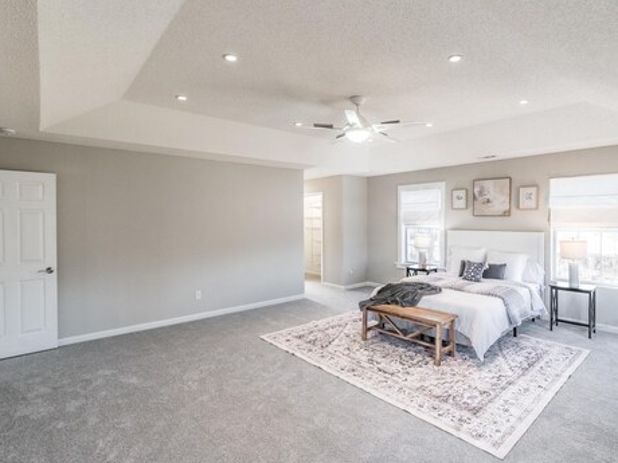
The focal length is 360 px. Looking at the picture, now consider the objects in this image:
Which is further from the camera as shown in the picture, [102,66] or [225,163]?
[225,163]

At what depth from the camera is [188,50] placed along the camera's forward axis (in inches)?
113

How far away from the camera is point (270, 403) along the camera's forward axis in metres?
3.01

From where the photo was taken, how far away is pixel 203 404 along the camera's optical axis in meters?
3.06

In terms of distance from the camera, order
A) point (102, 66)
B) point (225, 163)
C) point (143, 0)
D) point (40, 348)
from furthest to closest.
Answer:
1. point (225, 163)
2. point (40, 348)
3. point (102, 66)
4. point (143, 0)

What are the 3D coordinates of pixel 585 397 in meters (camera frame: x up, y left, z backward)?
(-1.36, -2.26, -2.76)

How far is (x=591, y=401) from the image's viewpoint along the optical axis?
8.84ft

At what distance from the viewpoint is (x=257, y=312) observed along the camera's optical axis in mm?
5840

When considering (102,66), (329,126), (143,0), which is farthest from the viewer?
(329,126)

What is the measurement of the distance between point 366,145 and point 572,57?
14.8ft

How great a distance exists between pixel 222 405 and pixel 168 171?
340 centimetres

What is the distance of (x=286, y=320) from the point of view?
5318 mm

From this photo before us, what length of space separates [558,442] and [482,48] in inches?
111

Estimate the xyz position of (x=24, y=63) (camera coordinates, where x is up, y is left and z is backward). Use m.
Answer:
(0.98, 1.63, -2.29)

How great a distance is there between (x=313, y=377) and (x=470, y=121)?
3.78 metres

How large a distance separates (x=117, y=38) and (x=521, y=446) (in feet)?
11.8

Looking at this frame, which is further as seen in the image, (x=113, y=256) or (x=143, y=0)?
(x=113, y=256)

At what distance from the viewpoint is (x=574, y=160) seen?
4532mm

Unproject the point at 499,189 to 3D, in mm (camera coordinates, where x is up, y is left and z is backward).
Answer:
(658, -3003, -5375)

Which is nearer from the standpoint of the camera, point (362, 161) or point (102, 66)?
point (102, 66)

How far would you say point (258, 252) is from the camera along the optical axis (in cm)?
618

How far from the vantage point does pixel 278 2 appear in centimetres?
213

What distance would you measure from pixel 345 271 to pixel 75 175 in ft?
15.4
